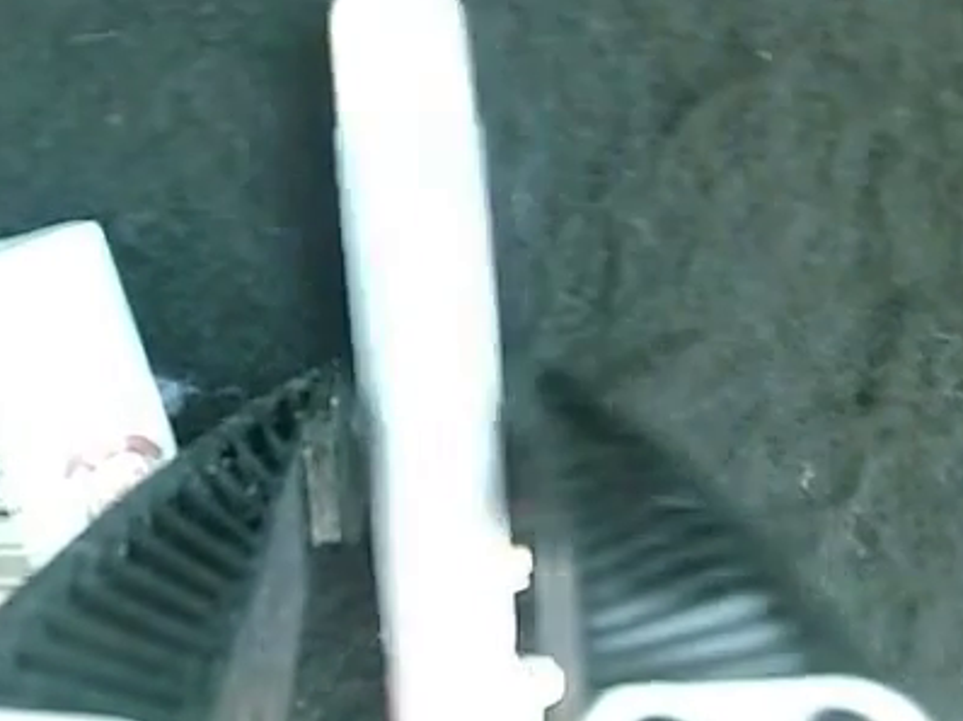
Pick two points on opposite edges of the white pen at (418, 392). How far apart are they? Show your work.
Real size ≈ 1.7 cm
Edges: (362, 398), (501, 384)
Apparent size = √((501 − 362)² + (398 − 384)²) = 140 px
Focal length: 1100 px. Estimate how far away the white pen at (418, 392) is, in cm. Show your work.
Distance = focal length × real size / apparent size = 1100 × 1.7 / 140 = 13.4 cm
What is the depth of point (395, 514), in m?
0.132
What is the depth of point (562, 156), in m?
0.148
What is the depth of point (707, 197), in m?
0.149
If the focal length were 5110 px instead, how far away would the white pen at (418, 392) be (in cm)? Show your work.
Distance = focal length × real size / apparent size = 5110 × 1.7 / 140 = 62.0 cm
